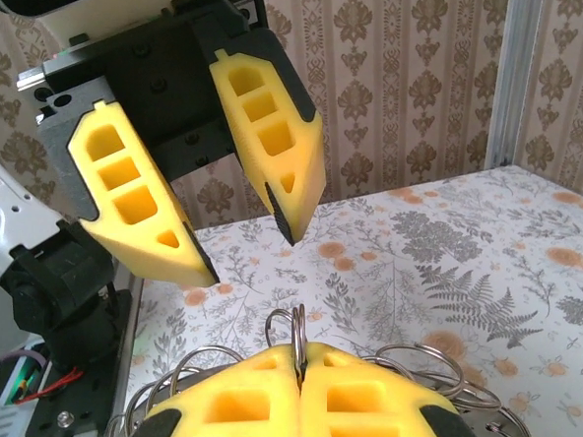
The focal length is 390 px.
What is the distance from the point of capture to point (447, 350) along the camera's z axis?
385 millimetres

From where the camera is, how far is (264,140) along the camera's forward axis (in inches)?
4.91

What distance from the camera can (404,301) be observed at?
45.4 centimetres

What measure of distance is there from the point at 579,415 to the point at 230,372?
370 mm

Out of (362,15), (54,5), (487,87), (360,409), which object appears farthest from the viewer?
(487,87)

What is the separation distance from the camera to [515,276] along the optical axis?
1.545 ft

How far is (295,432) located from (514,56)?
0.853 metres

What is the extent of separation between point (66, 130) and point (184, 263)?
2.28 inches

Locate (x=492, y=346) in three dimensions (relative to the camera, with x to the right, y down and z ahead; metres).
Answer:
(0.203, 0.130, 0.384)

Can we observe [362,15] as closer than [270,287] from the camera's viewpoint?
No

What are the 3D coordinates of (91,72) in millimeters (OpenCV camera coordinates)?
(-70, -51, 133)

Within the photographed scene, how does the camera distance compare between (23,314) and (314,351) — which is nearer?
(314,351)

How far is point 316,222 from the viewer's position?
63.9 cm

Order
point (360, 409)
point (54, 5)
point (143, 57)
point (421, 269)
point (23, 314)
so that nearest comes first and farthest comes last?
point (360, 409), point (54, 5), point (143, 57), point (23, 314), point (421, 269)

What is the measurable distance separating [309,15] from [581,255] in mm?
531

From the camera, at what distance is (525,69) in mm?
720

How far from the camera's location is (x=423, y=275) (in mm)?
492

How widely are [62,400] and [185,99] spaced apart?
35.9 centimetres

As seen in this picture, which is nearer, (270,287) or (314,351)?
(314,351)

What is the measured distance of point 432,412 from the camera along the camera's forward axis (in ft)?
0.201

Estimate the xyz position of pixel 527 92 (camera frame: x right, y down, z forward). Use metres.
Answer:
(0.458, -0.245, 0.735)

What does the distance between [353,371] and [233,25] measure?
0.388 ft

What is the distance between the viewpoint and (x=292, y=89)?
0.416ft
